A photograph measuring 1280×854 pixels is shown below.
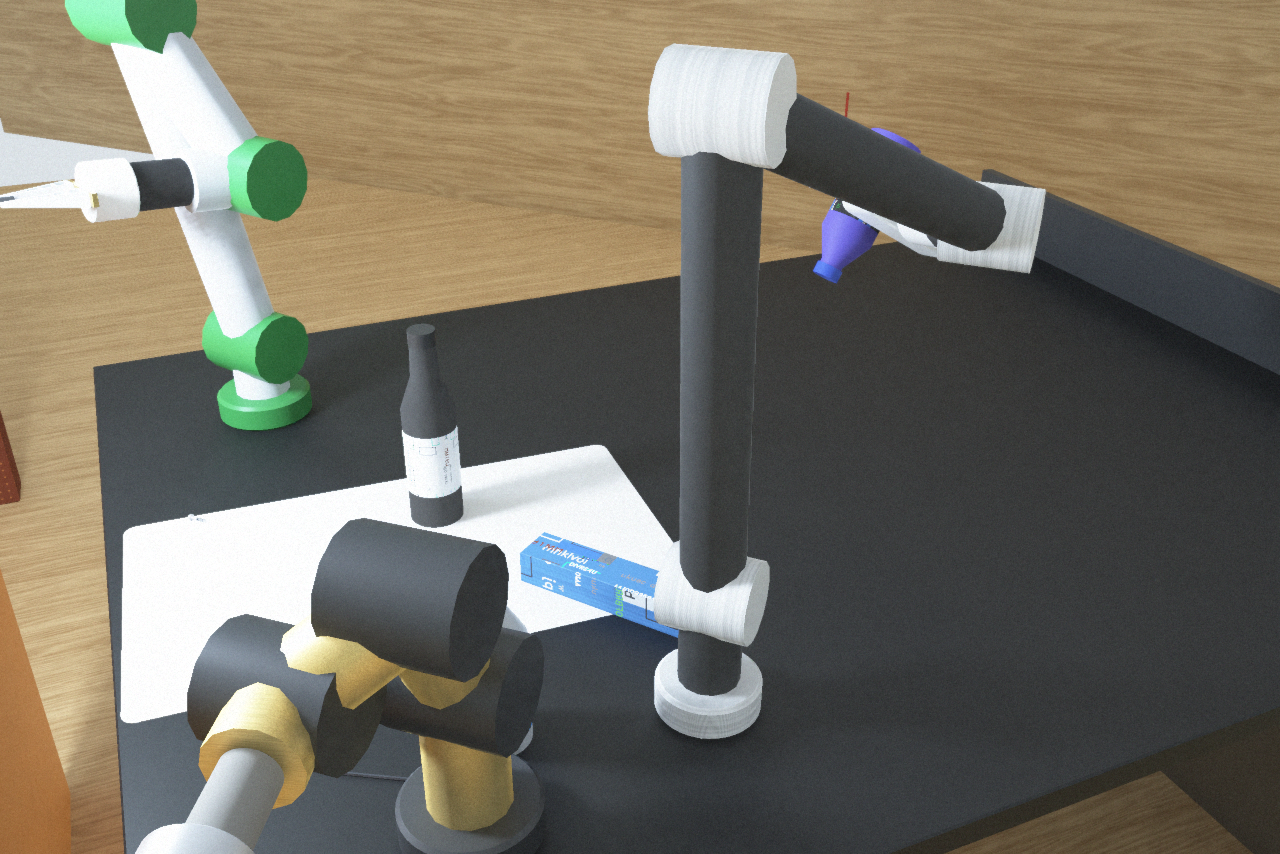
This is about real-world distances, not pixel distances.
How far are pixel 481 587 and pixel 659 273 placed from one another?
136.10 inches

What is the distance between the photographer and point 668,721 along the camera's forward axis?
103.9cm

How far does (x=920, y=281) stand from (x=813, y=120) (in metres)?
1.23

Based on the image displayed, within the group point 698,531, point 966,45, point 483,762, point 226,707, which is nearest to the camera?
point 226,707

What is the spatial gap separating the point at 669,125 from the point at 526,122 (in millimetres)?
3968

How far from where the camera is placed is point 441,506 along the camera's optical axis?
1310 mm

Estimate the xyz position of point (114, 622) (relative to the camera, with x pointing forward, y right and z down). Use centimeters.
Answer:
(116.9, -52.5, 19.5)

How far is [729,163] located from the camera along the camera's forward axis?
0.78m

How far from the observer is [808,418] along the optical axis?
1.56 m

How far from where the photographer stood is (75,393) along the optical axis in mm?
3297

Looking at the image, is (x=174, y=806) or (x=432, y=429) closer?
(x=174, y=806)

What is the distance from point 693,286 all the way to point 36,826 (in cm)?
137.0

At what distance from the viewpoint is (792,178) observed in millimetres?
848

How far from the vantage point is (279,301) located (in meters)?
3.89

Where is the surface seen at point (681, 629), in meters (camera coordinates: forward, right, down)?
(1.011, 0.036, 0.175)

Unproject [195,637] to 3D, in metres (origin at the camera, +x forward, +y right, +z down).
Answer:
(1.149, -0.436, 0.207)

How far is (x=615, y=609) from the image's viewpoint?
1179 mm

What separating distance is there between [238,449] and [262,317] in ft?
0.56

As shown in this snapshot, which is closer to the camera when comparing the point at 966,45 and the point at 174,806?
the point at 174,806

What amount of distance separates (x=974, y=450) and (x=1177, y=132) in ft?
8.93

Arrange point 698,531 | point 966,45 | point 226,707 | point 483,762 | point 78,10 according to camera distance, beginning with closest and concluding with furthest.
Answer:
point 226,707 → point 483,762 → point 698,531 → point 78,10 → point 966,45

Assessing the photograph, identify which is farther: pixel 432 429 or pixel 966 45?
pixel 966 45

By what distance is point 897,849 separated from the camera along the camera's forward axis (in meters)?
0.93
